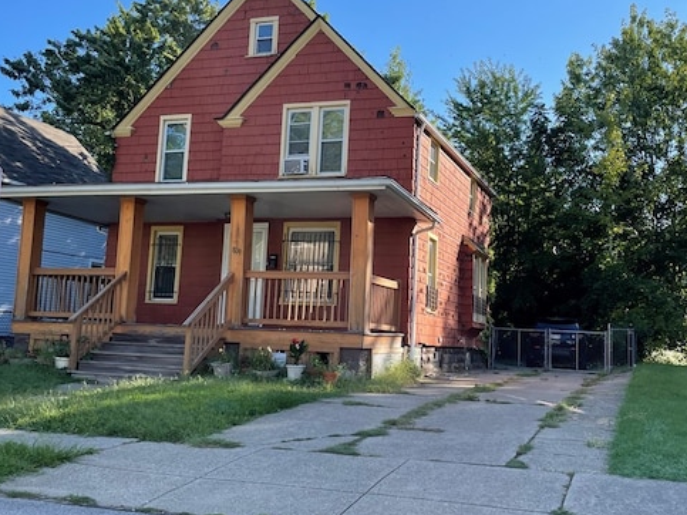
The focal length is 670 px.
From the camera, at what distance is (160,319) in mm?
16437

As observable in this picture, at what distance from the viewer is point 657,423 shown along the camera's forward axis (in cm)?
799

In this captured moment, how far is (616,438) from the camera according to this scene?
7.14 m

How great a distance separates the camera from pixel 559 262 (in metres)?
23.5

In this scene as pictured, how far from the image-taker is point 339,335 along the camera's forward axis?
1182cm

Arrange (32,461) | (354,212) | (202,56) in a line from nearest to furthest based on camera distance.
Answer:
(32,461) → (354,212) → (202,56)

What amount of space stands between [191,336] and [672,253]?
58.7 ft

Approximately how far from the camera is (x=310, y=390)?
34.0ft

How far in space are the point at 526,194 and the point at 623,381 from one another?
11409mm

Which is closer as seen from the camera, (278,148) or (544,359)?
(278,148)

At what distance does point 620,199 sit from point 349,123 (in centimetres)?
1235

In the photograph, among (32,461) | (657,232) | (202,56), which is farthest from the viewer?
(657,232)

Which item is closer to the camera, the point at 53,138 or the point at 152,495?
the point at 152,495

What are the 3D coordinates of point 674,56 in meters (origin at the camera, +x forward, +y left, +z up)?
(24.55, -12.44, 7.56)

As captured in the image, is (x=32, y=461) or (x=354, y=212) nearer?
(x=32, y=461)

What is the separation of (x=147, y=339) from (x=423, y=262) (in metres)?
6.07

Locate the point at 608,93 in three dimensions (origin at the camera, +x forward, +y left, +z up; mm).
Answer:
(24778, -9959, 6185)

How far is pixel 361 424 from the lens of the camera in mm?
8080

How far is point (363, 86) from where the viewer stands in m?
15.0

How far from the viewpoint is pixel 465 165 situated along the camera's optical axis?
18350 millimetres

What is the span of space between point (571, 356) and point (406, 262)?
25.4ft

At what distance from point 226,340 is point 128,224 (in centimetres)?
326

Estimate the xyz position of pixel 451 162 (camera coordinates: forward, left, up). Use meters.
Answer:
(17.29, -2.80, 2.45)
